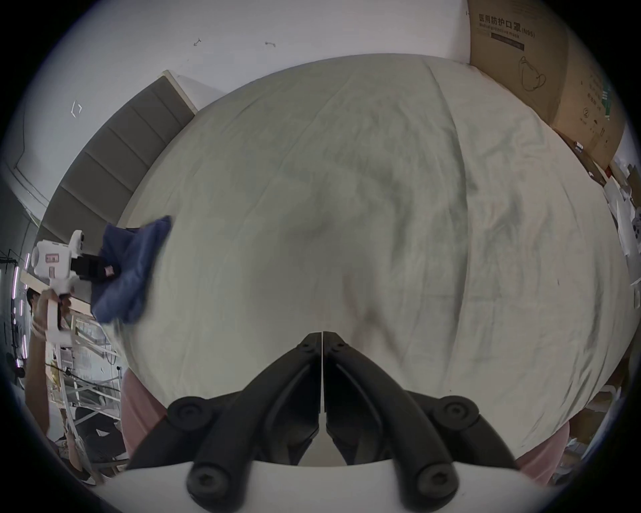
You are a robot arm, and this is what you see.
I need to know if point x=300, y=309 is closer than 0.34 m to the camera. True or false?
True.
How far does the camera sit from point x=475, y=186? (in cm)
Looks like 14.7 cm.
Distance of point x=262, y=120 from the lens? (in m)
It's about 0.318 m away.
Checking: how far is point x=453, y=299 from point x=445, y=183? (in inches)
4.6 in
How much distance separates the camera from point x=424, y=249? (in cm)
The depth is 14.1 cm.
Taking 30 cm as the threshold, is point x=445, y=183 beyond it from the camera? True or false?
False.
